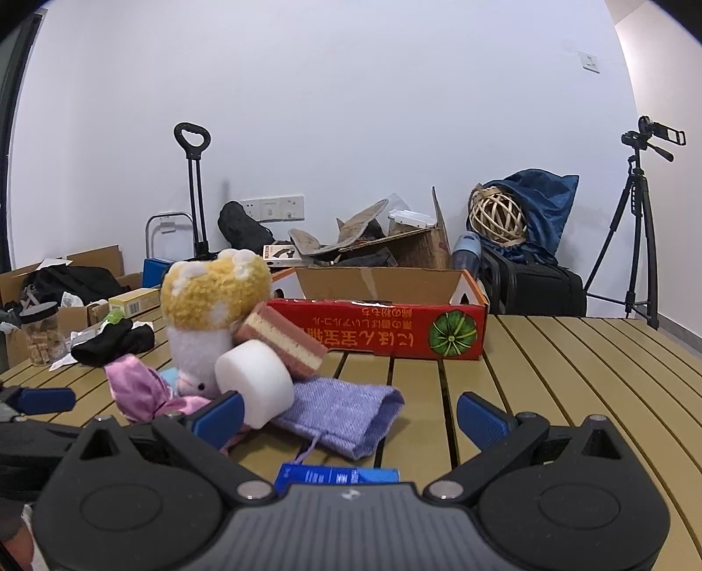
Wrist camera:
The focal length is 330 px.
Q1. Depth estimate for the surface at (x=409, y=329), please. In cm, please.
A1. I'd estimate 39 cm.

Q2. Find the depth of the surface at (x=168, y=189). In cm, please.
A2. Around 119 cm.

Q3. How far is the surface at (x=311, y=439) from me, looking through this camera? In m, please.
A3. Approximately 0.23 m.

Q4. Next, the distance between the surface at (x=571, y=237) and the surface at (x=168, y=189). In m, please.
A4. Around 1.67 m, point to point.

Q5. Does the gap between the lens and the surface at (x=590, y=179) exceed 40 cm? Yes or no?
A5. yes

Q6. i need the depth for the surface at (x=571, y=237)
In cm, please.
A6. 101 cm or so.

